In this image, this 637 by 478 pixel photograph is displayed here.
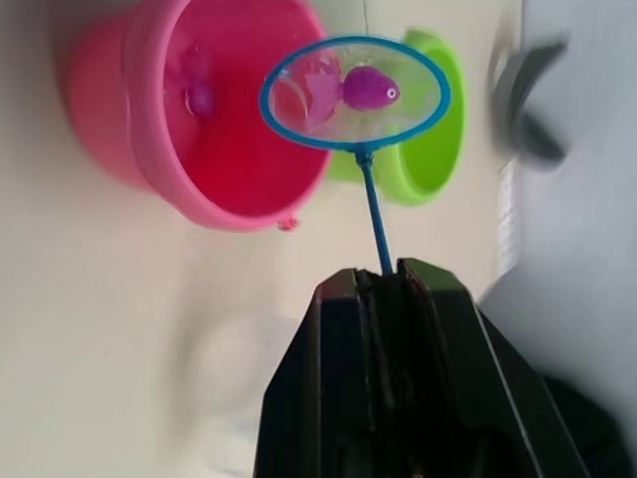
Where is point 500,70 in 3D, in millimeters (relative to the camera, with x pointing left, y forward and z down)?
(-230, 597, -213)

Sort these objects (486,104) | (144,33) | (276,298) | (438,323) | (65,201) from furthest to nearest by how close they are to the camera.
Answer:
(486,104)
(276,298)
(65,201)
(144,33)
(438,323)

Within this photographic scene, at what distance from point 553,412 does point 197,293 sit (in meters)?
0.279

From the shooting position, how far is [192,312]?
1.038 ft

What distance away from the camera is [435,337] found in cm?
6.4

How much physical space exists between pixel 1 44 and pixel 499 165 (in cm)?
60.7

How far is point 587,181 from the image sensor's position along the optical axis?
0.698 m

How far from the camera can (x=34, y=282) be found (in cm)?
23.6

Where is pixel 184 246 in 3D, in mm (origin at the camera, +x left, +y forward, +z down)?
(82, 300, 5)

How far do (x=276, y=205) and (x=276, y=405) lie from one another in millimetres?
173

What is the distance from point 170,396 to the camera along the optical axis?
312mm

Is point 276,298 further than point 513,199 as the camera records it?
No

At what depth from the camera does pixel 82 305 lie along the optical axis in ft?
0.843

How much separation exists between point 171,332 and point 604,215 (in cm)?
66.9

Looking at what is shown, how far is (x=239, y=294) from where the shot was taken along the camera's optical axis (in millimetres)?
345

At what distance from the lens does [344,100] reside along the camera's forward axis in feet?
0.638

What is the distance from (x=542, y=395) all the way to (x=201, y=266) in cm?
27.6

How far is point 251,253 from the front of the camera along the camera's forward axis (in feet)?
1.138

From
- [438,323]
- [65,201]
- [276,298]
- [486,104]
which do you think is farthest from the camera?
[486,104]

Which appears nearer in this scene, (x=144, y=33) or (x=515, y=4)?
(x=144, y=33)

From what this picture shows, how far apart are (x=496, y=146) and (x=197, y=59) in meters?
0.492

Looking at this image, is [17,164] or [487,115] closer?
[17,164]

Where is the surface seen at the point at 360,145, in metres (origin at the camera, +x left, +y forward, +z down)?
(-0.017, 0.188, -0.036)
